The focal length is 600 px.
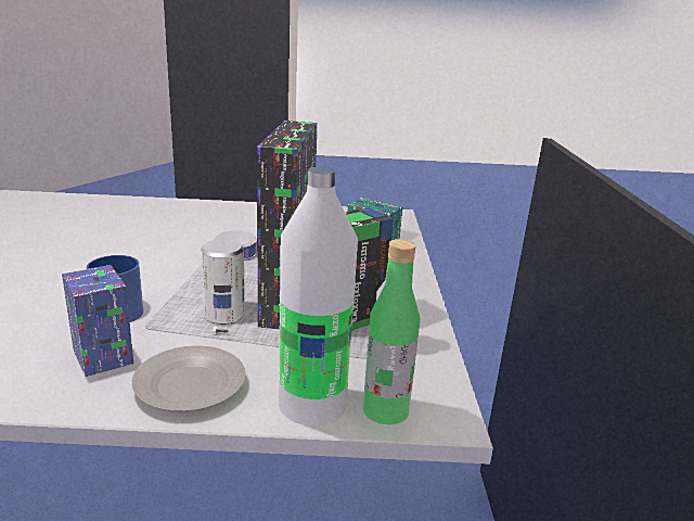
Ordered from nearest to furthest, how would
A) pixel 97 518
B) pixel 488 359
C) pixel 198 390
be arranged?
1. pixel 198 390
2. pixel 97 518
3. pixel 488 359

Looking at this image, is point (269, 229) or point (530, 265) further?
point (530, 265)

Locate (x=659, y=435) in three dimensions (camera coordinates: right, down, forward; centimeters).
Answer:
(46.3, 25.9, 89.8)

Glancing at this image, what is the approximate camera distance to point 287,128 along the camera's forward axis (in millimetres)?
940

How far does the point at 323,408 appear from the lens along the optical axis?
728mm

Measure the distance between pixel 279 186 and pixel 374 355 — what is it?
28.3 cm

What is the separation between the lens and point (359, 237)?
88.3 centimetres

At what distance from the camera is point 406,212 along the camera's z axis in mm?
1495

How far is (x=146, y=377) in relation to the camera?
785 mm

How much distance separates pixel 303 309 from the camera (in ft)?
2.205

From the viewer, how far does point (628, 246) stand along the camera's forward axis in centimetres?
101.8

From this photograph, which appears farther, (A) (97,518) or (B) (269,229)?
(A) (97,518)

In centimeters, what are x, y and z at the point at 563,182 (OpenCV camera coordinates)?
(47.1, -16.9, 131.5)

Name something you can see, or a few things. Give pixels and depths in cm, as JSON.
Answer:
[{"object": "box", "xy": [99, 319], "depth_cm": 77.8}, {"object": "can", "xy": [222, 281], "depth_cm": 90.7}, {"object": "plate", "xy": [188, 378], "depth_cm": 80.2}]

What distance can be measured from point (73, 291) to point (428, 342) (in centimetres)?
51.7

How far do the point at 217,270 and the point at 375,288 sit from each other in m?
0.247

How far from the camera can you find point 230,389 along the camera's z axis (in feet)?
2.527

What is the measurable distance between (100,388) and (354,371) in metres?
0.342
